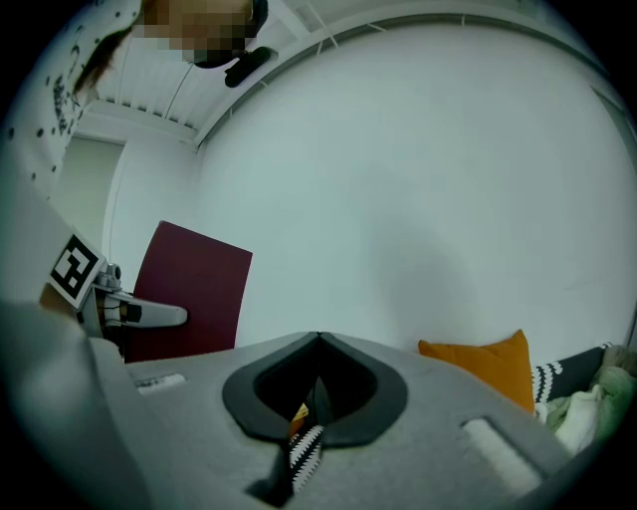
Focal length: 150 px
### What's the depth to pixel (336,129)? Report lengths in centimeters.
54.9

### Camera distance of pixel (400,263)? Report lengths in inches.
17.3

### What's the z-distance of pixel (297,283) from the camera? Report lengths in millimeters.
640

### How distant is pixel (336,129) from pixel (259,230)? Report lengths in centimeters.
62.1

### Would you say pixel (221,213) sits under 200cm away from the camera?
Yep

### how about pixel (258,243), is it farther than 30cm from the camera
Yep

